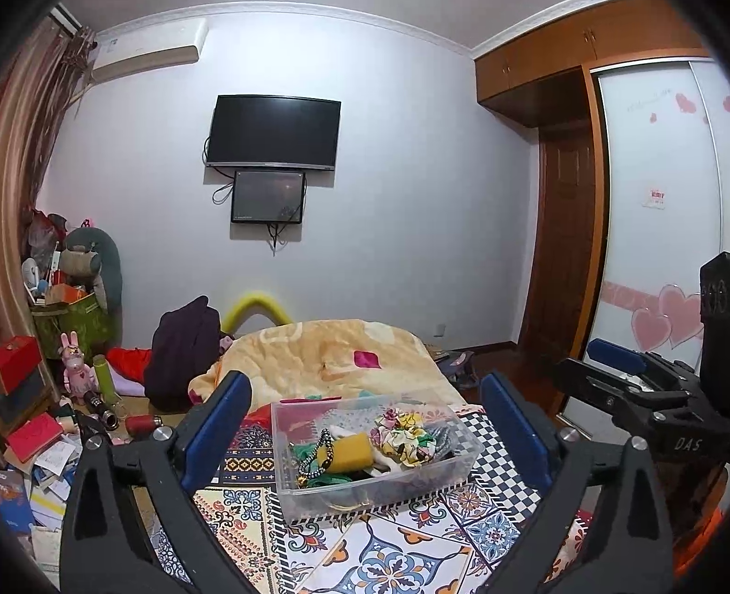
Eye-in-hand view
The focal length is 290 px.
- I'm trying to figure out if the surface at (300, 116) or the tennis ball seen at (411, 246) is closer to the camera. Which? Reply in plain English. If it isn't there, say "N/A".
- N/A
